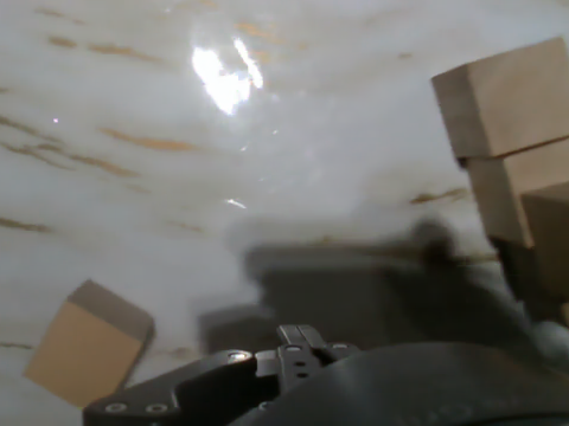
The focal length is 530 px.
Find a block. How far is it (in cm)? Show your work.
Location: (506, 95)
Endpoints: (496, 56), (523, 148)
Size in pixels = √((523 - 496)² + (148 - 56)²) = 96 px
Actual size ≈ 5.6 cm
Depth = focal length · actual size / size in pixels = 530 · 5.6 / 96 = 30.9 cm
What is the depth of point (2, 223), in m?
0.402
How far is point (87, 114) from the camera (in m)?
0.390
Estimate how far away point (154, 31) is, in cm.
38.1
